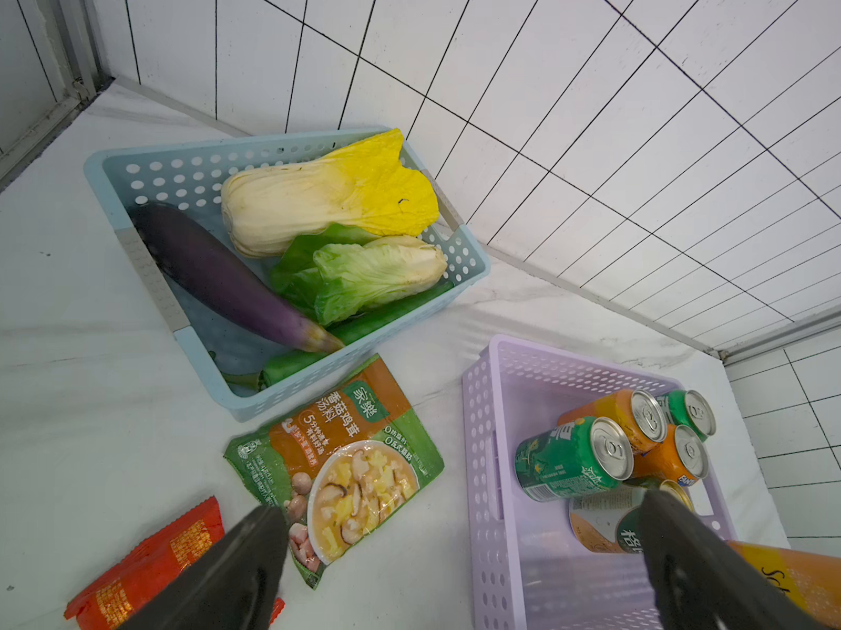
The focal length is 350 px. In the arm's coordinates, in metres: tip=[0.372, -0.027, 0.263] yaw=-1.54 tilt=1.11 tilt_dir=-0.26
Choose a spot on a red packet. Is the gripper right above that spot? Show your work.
Red packet: at (135, 580)
Going straight down, the gripper lands at: (285, 543)
Offset right in the image ≈ -0.085 m
Offset up in the image ≈ -0.019 m
Image right, in the arm's axes = (cos(yaw), sin(yaw)) = (cos(-1.54), sin(-1.54)) = (0.031, -1.000)
Image up, in the arm's axes = (-sin(yaw), cos(yaw)) = (1.000, 0.031)
Move = offset right · image right + offset up · image up = -0.085 · (0.031, -1.000) + (-0.019) · (1.000, 0.031) = (-0.022, 0.084) m
Target = tip + move = (0.372, -0.027) + (-0.022, 0.084) = (0.350, 0.057) m
Distance to move = √((-0.022)² + 0.084²) = 0.087 m
Lined up (within 0.02 m)? 0.087 ≥ 0.02, so no
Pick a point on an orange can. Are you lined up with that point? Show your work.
Orange can: at (629, 408)
Going straight down, the gripper lands at: (285, 543)
Offset right in the image ≈ 0.303 m
Offset up in the image ≈ 0.117 m
Image right, in the arm's axes = (cos(yaw), sin(yaw)) = (cos(-1.54), sin(-1.54)) = (0.031, -1.000)
Image up, in the arm's axes = (-sin(yaw), cos(yaw)) = (1.000, 0.031)
Move = offset right · image right + offset up · image up = 0.303 · (0.031, -1.000) + 0.117 · (1.000, 0.031) = (0.126, -0.299) m
Target = tip + move = (0.372, -0.027) + (0.126, -0.299) = (0.498, -0.326) m
Distance to move = √(0.126² + (-0.299)²) = 0.324 m
Lined up (within 0.02 m)? 0.324 ≥ 0.02, so no
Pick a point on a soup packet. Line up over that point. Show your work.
Soup packet: at (342, 460)
Going straight down, the gripper lands at: (285, 543)
Offset right in the image ≈ 0.034 m
Offset up in the image ≈ 0.059 m
Image right, in the arm's axes = (cos(yaw), sin(yaw)) = (cos(-1.54), sin(-1.54)) = (0.031, -1.000)
Image up, in the arm's axes = (-sin(yaw), cos(yaw)) = (1.000, 0.031)
Move = offset right · image right + offset up · image up = 0.034 · (0.031, -1.000) + 0.059 · (1.000, 0.031) = (0.060, -0.032) m
Target = tip + move = (0.372, -0.027) + (0.060, -0.032) = (0.432, -0.059) m
Distance to move = √(0.060² + (-0.032)²) = 0.068 m
Already lined up (within 0.02 m)? 0.068 ≥ 0.02, so no
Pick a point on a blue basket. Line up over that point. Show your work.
Blue basket: at (174, 174)
Going straight down, the gripper lands at: (285, 543)
Offset right in the image ≈ -0.154 m
Offset up in the image ≈ 0.245 m
Image right, in the arm's axes = (cos(yaw), sin(yaw)) = (cos(-1.54), sin(-1.54)) = (0.031, -1.000)
Image up, in the arm's axes = (-sin(yaw), cos(yaw)) = (1.000, 0.031)
Move = offset right · image right + offset up · image up = -0.154 · (0.031, -1.000) + 0.245 · (1.000, 0.031) = (0.240, 0.162) m
Target = tip + move = (0.372, -0.027) + (0.240, 0.162) = (0.612, 0.135) m
Distance to move = √(0.240² + 0.162²) = 0.290 m
Already lined up (within 0.02 m)? 0.290 ≥ 0.02, so no
